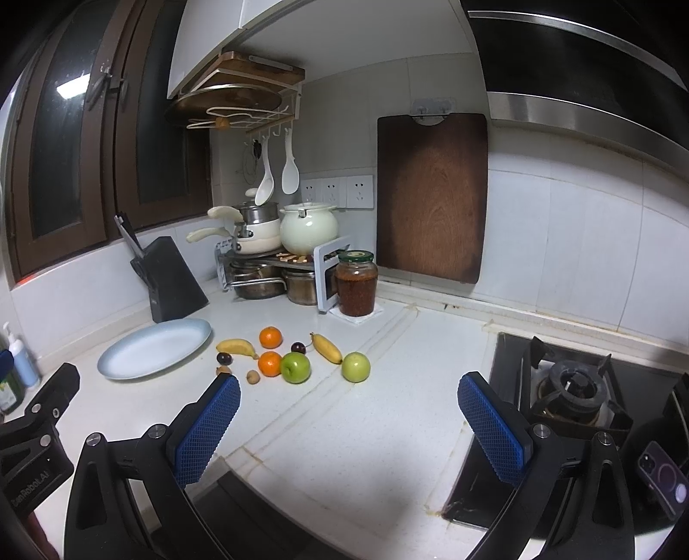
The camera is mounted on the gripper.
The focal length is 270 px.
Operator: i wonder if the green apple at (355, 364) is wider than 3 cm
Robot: yes
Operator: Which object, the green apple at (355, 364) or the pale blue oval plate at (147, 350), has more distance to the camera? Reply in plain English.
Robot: Comparing how far the green apple at (355, 364) and the pale blue oval plate at (147, 350) are from the camera, the farther is the pale blue oval plate.
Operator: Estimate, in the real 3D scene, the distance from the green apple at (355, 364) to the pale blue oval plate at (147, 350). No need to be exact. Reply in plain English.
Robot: The distance from the green apple at (355, 364) to the pale blue oval plate at (147, 350) is 49 cm.
